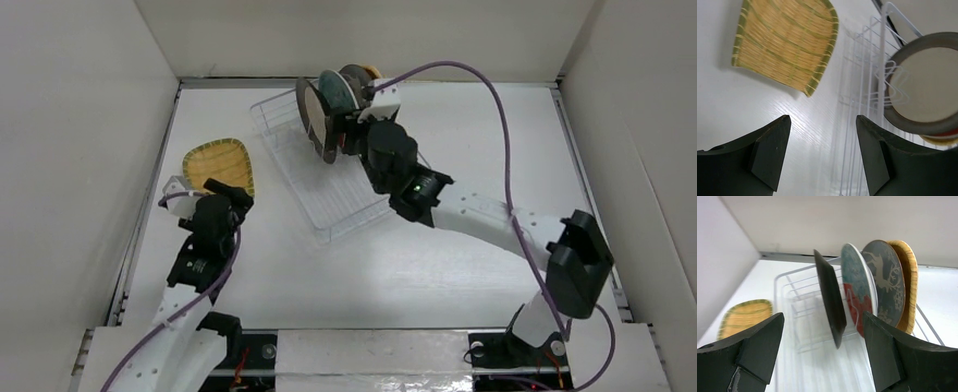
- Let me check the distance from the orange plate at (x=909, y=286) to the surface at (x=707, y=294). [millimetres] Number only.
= 618
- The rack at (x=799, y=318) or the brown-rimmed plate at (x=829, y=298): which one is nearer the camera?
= brown-rimmed plate
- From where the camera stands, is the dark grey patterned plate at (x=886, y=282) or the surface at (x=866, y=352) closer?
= dark grey patterned plate at (x=886, y=282)
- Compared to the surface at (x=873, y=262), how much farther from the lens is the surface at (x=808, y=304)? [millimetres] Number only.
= 159
